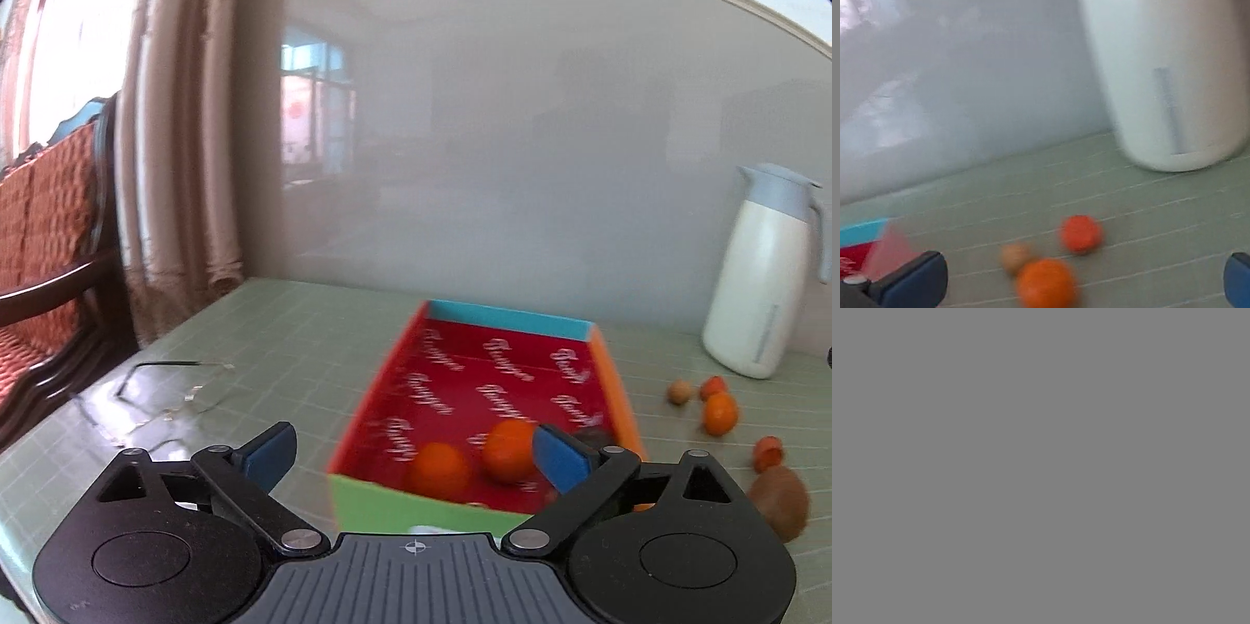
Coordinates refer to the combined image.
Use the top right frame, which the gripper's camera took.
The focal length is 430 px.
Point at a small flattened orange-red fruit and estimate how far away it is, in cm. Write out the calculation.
Location: (1081, 233)
Edge pixels: (1060, 241), (1102, 227)
Apparent span = sqrt((1102 - 1060)^2 + (241 - 227)^2) = 44 px
Real span ≈ 3.3 cm
Depth = focal length * real span / apparent span = 430 * 3.3 / 44 = 32.2 cm
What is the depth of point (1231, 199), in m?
0.32
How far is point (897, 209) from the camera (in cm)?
46.5
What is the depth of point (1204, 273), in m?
0.27
